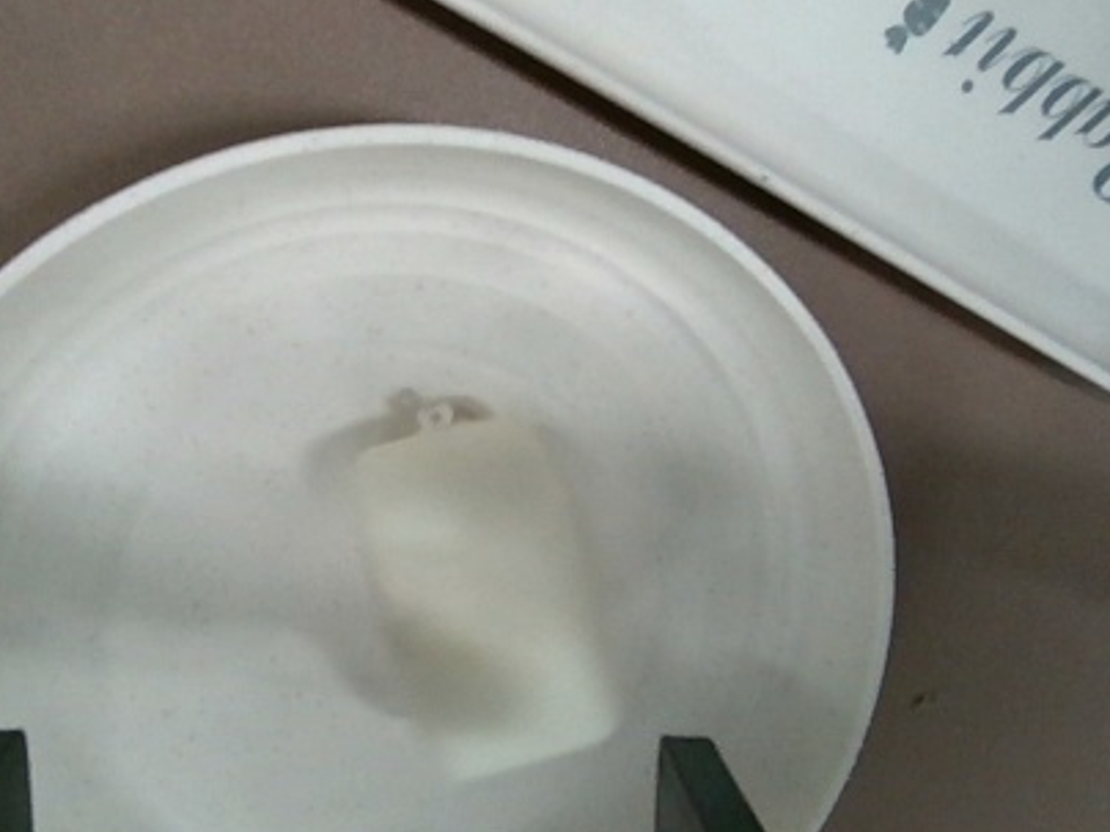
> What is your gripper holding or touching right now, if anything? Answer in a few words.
Nothing
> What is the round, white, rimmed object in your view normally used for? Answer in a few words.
Serving or holding food
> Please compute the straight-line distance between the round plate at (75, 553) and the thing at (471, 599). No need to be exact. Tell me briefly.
7cm or so.
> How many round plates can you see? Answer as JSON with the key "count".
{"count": 1}
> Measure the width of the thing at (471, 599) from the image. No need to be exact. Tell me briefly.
Around 4cm, I'd say.
